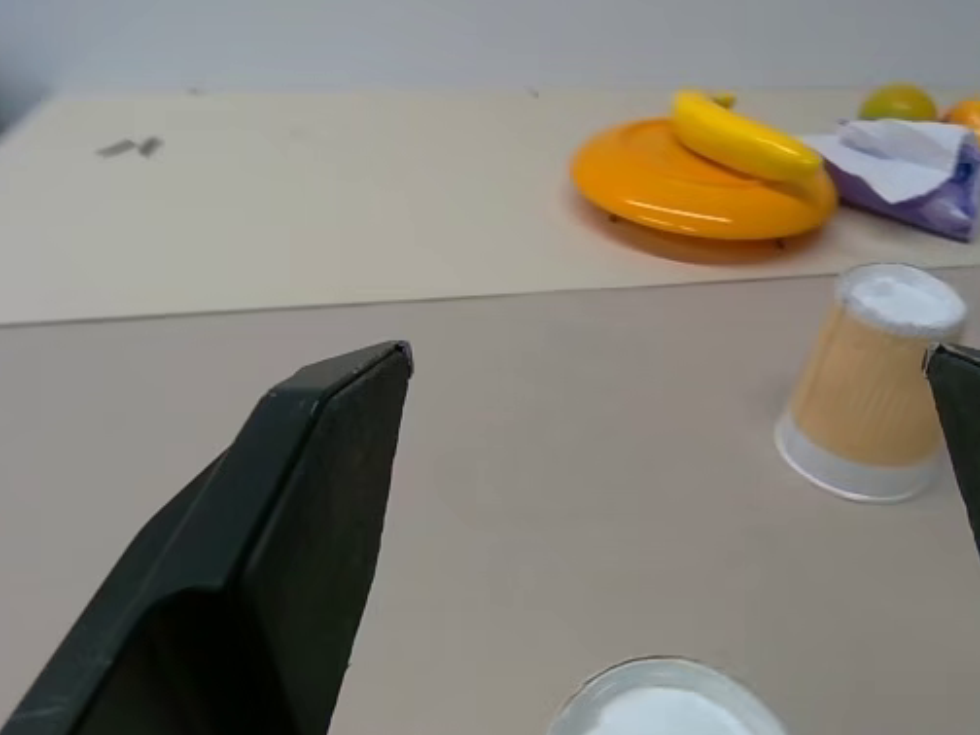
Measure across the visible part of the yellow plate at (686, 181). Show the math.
Real size ≈ 17.2 cm
Edges: (581, 149), (821, 223)
Size in the image = √((821 - 581)² + (223 - 149)²) = 251 px
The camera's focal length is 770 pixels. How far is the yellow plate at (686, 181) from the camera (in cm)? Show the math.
Distance from the camera = focal length × real size / size in the image = 770 × 17.2 / 251 = 52.8 cm
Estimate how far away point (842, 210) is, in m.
0.579
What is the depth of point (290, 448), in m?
0.070
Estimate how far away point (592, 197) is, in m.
0.506
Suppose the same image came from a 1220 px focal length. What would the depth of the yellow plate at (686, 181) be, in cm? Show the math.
Distance from the camera = focal length × real size / size in the image = 1220 × 17.2 / 251 = 83.6 cm
